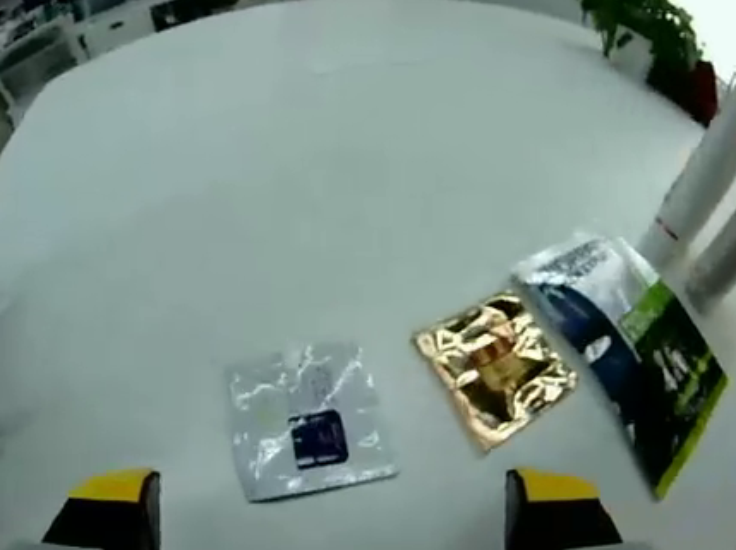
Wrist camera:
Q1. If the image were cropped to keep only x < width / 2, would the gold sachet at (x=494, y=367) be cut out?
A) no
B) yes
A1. B

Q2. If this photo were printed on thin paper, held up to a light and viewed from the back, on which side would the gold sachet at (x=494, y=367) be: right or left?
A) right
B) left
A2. B

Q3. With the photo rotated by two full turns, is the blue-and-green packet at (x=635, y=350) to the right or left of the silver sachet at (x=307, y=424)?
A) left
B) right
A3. B

